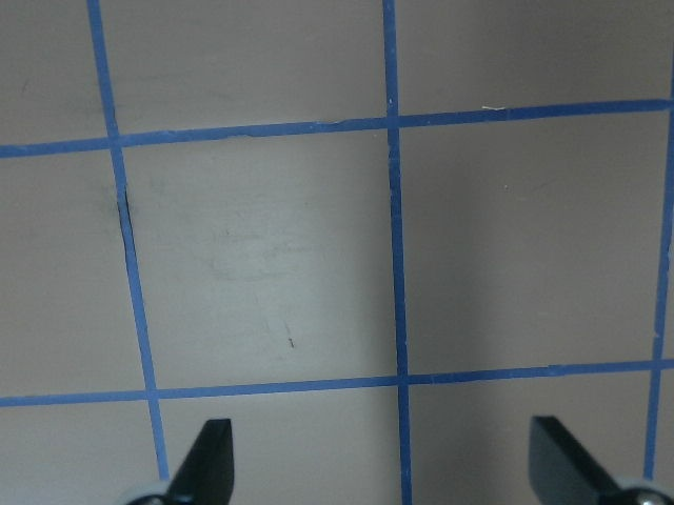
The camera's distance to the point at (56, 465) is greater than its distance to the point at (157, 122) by 68 mm.
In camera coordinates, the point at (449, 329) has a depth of 454 mm.
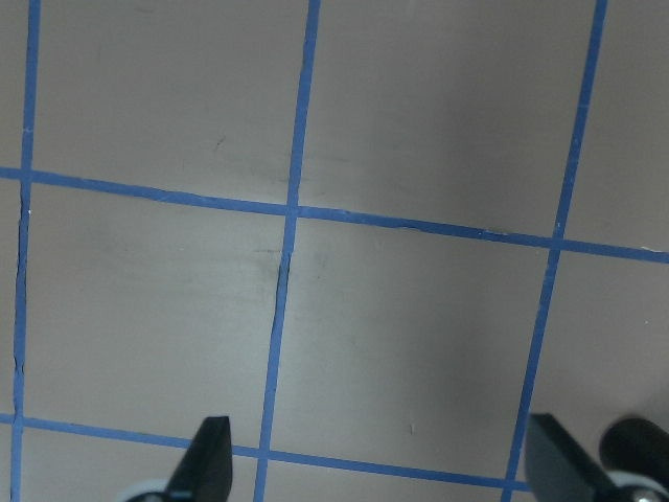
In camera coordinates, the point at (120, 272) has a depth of 447 mm.
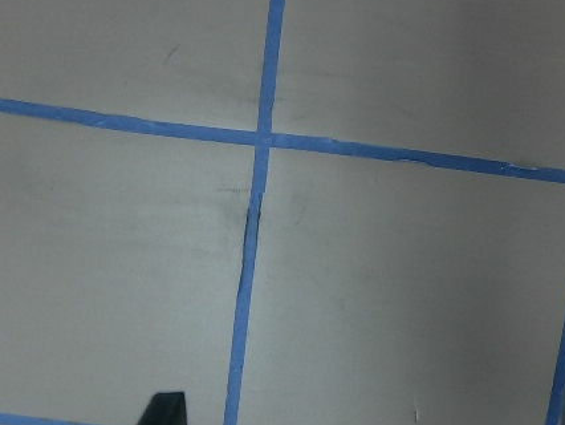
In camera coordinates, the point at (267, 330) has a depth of 462 mm.
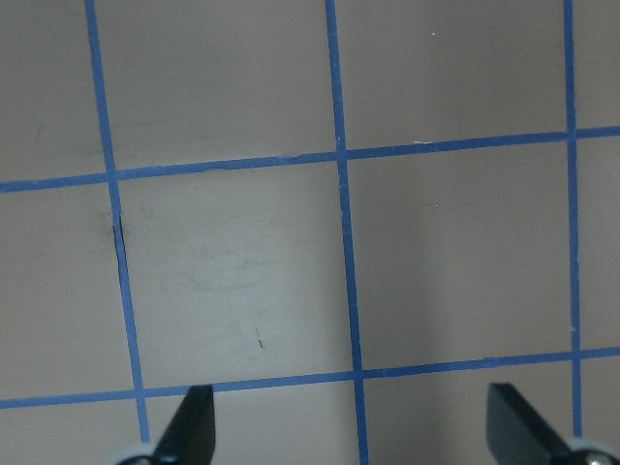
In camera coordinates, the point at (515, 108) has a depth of 463 mm.
